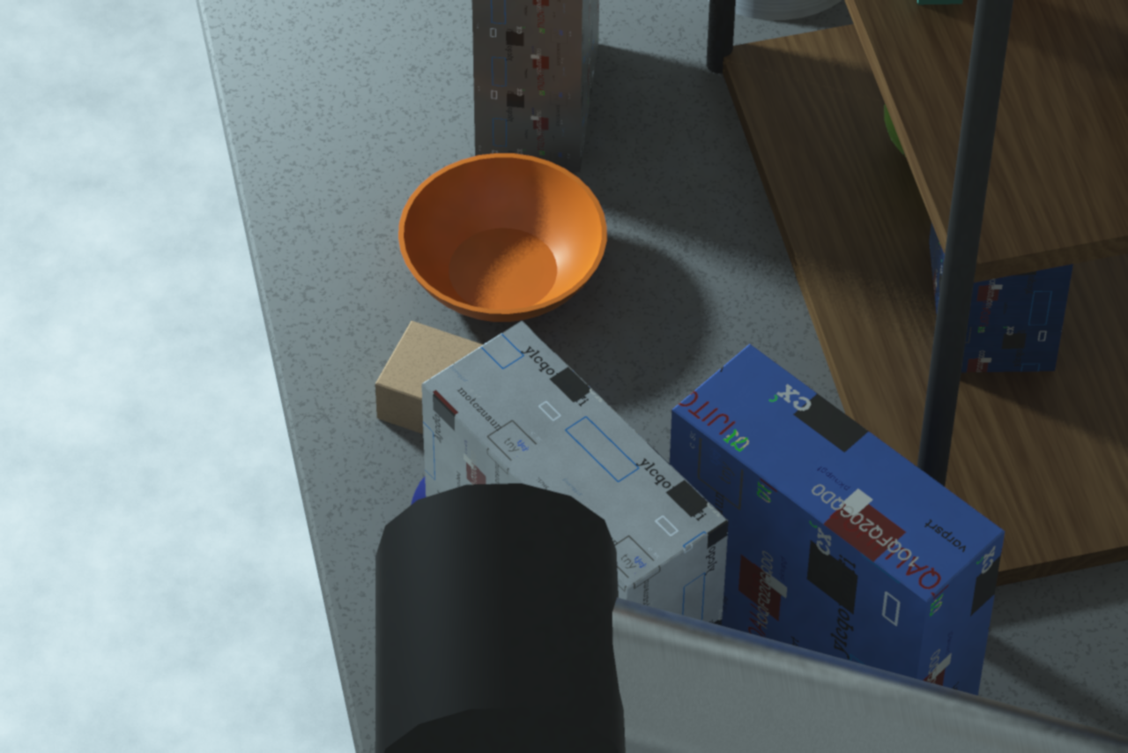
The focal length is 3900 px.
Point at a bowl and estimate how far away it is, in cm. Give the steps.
Location: (502, 236)
Opposite edges: (398, 237), (605, 237)
Size in pixels = 605 - 398 = 207 px
True size ≈ 11.6 cm
Distance from the camera = focal length · true size / size in pixels = 3900 · 11.6 / 207 = 218.6 cm
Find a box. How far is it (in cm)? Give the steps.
Location: (835, 530)
Opposite edges: (671, 436), (982, 665)
Size in pixels = √((982 - 671)² + (665 - 436)²) = 386 px
True size ≈ 19.2 cm
Distance from the camera = focal length · true size / size in pixels = 3900 · 19.2 / 386 = 194.0 cm
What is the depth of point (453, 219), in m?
2.213
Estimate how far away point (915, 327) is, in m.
2.166
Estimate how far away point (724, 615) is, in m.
1.972
